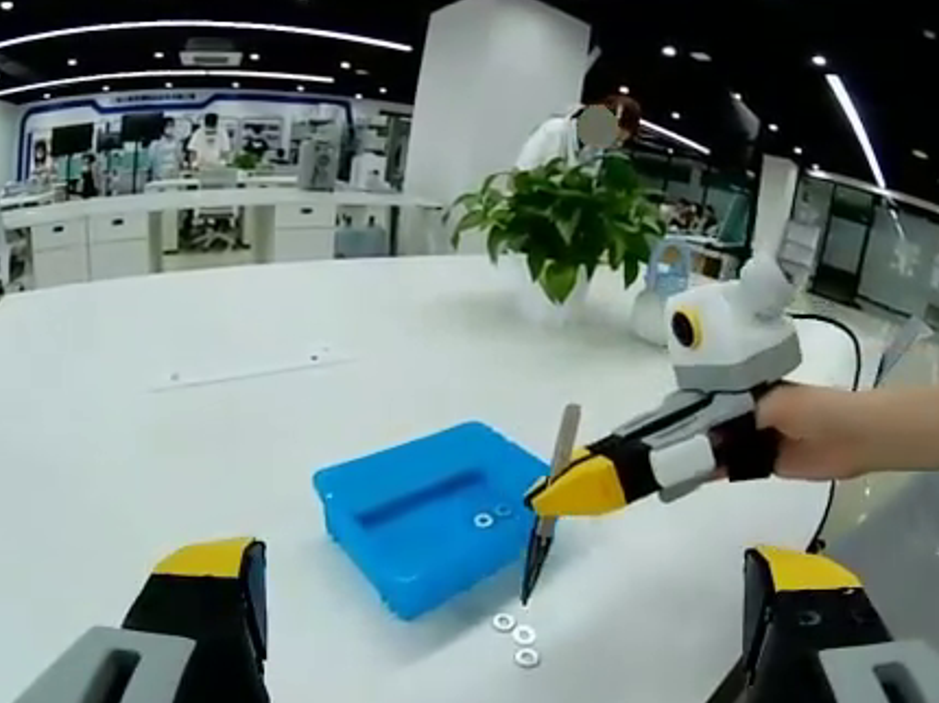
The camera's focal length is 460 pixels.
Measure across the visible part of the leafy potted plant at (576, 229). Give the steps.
Real size: about 32.1 cm
Edges: (488, 250), (658, 211)
Size in pixels = sqrt((658 - 488)^2 + (250 - 211)^2) = 174 px
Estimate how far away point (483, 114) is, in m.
2.835
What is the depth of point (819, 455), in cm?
22.1
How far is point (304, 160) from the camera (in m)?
2.915
